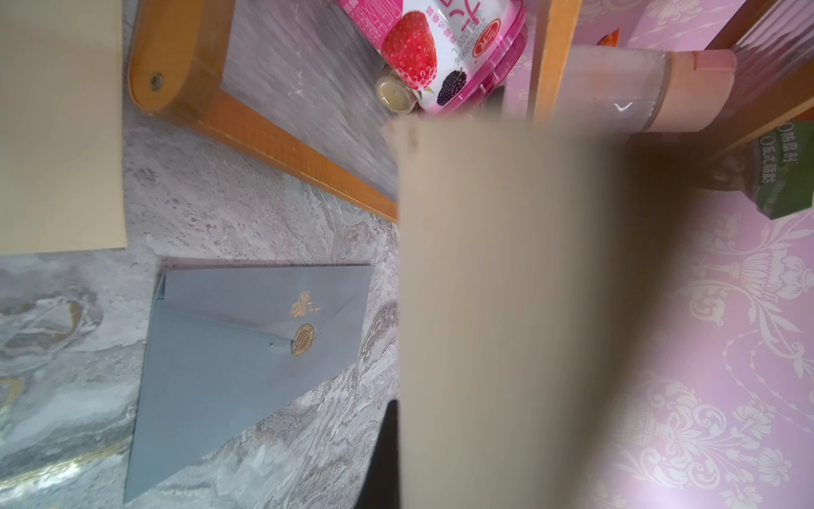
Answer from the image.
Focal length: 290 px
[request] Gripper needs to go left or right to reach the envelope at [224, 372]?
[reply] left
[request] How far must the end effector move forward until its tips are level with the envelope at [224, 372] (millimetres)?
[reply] 65
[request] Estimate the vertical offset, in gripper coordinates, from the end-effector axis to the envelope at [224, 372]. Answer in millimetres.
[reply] down: 56
